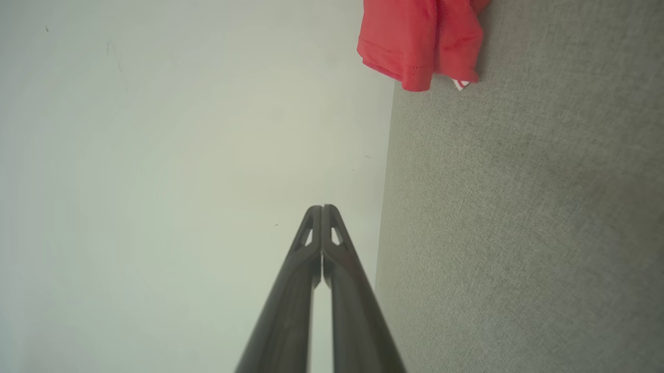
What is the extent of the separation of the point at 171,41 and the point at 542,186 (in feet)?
2.136

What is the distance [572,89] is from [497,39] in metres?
0.075

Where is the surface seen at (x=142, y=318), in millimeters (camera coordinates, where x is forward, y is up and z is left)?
(833, -377, 638)

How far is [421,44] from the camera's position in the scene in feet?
0.644

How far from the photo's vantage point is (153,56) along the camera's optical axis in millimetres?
505

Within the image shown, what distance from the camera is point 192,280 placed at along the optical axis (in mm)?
760

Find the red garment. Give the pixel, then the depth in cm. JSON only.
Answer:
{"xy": [420, 41], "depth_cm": 19.6}

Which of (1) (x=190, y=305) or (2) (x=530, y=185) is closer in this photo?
(2) (x=530, y=185)

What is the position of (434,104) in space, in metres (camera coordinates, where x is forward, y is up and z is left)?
(0.266, 0.109, -0.110)

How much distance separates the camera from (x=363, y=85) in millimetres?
536

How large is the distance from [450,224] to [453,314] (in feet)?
0.278

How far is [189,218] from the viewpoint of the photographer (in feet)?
2.206

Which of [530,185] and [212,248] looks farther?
[212,248]

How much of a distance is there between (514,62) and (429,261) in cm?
20.4

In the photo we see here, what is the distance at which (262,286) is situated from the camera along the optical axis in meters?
0.775

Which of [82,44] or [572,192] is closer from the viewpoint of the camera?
[572,192]

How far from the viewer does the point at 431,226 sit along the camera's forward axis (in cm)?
28.1

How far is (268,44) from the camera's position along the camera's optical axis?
0.502m
